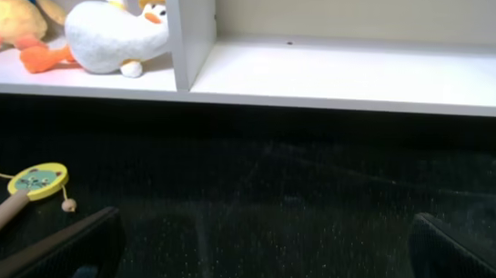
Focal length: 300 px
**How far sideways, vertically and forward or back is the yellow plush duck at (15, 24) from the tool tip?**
left: 315 millimeters; up: 9 millimeters; forward: 298 millimeters

